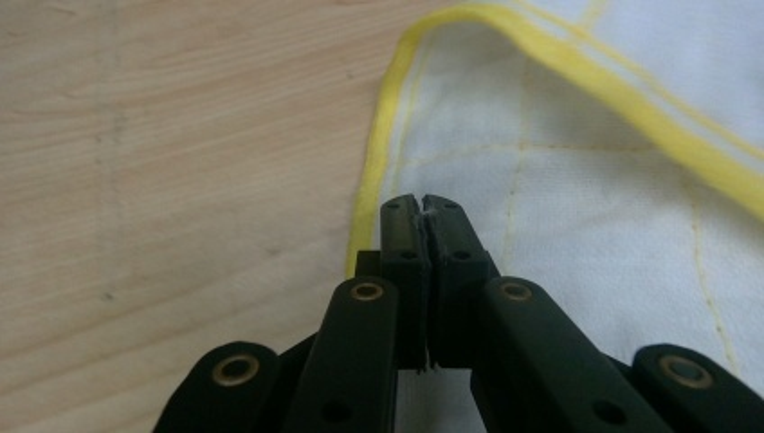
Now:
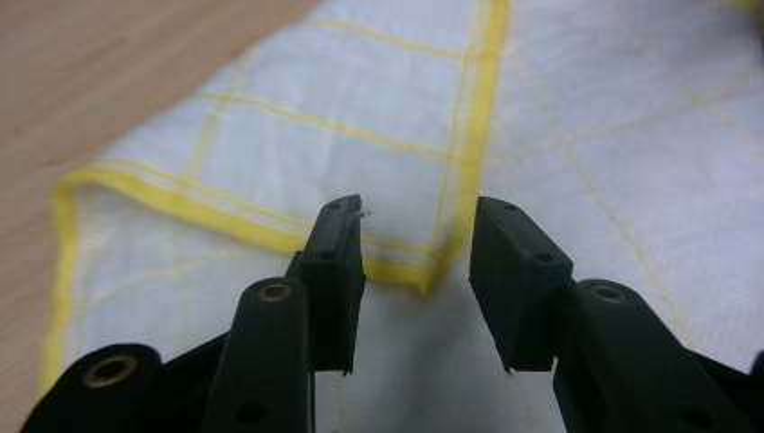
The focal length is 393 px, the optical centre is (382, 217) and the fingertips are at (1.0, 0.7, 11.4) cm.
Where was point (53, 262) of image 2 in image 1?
[374, 115]
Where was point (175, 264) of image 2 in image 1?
[519, 141]
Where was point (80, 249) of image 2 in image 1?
[399, 110]
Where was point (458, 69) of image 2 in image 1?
out of view
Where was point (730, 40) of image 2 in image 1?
out of view
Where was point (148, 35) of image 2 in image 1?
out of view
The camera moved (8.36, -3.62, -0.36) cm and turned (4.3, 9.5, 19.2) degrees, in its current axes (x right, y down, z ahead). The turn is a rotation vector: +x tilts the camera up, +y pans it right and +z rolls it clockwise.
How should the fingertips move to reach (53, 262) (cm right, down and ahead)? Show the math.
Match in image 1: (374, 115)
Lens distortion: small
With the camera's turn undone = (374, 115) rotated by (-4.3, -9.5, -19.2) degrees = (281, 163)
Shift in x = 281 - 53 = 228 px
Pixels from centre = 281 - 382 = -101 px
Depth = (focal length * move right - pixels from centre * move ahead) / shift = (393 * 8.36 - (-101) * (-0.36)) / 228 = (3285.48 - 36.36) / 228 = 3249.12 / 228 = 14.3 cm
Right of the camera = (x - centre x) * depth / focal length = (53 - 382) * 14.3 / 393 = -12.0 cm
Down from the camera = (y - centre y) * depth / focal length = (262 - 217) * 14.3 / 393 = 1.6 cm
Offset = (right, down, depth) - fingertips = (-12.0, 1.6, 14.3) - (1.0, 0.7, 11.4) = (-13.0, 0.9, 2.9) cm
Would closing now pinch that exact spot? no
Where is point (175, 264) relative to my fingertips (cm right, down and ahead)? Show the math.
Match in image 1: (519, 141)
Lens distortion: small
With the camera's turn undone = (519, 141) rotated by (-4.3, -9.5, -19.2) degrees = (423, 145)
Shift in x = 423 - 175 = 248 px
Pixels from centre = 423 - 382 = 41 px
Depth = (focal length * move right - pixels from centre * move ahead) / shift = (393 * 8.36 - 41 * (-0.36)) / 248 = (3285.48 - (-14.76)) / 248 = 3300.24 / 248 = 13.3 cm
Right of the camera = (x - centre x) * depth / focal length = (175 - 382) * 13.3 / 393 = -7.0 cm
Down from the camera = (y - centre y) * depth / focal length = (264 - 217) * 13.3 / 393 = 1.6 cm
Offset = (right, down, depth) - fingertips = (-7.0, 1.6, 13.3) - (1.0, 0.7, 11.4) = (-8.0, 0.9, 1.9) cm
Would closing now pinch that exact spot? no
